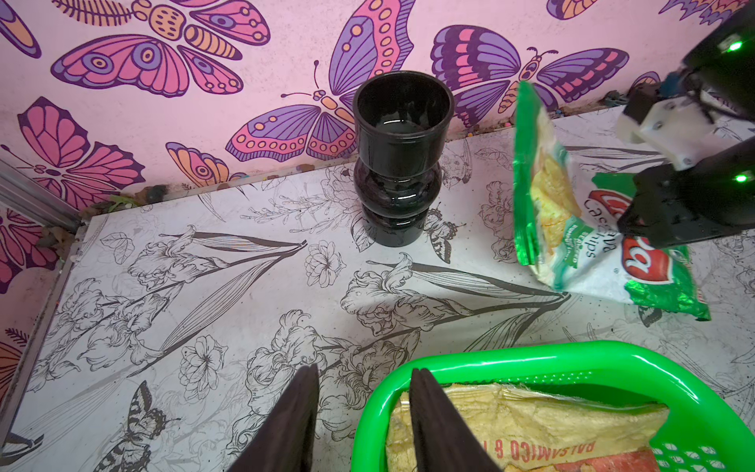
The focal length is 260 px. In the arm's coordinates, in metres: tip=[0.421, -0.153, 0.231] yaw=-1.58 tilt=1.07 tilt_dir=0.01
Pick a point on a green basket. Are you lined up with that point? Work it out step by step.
Green basket: at (612, 372)
Going straight down, the gripper lands at: (372, 403)
Gap right in the picture ≈ 0.186 m
Gap up in the picture ≈ 0.019 m
Picture right, in the arm's axes = (cos(yaw), sin(yaw)) = (cos(-1.58), sin(-1.58)) = (-0.009, -1.000)
Picture up, in the arm's axes = (-sin(yaw), cos(yaw)) = (1.000, -0.009)
Move = gap right * picture right + gap up * picture up = 0.186 * (-0.009, -1.000) + 0.019 * (1.000, -0.009) = (0.017, -0.186) m
Goal = tip + move = (0.421, -0.153) + (0.017, -0.186) = (0.438, -0.339) m
Distance to move = sqrt(0.017^2 + (-0.186)^2) = 0.187 m
Lined up (within 0.02 m)? 0.187 >= 0.02, so no
